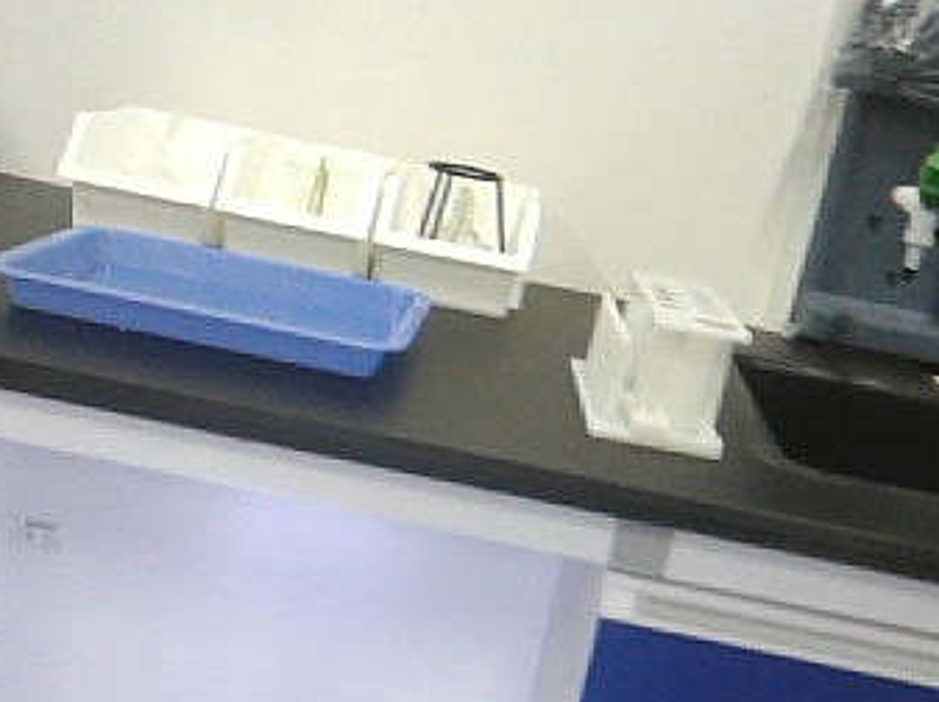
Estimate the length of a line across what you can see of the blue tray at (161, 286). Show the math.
True size ~ 33.1 cm
Edge pixels: (0, 253), (414, 339)
Apparent size = sqrt((414 - 0)**2 + (339 - 253)**2) = 423 px
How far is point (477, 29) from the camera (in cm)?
153.8
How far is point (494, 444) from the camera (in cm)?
94.4
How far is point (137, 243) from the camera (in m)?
1.248
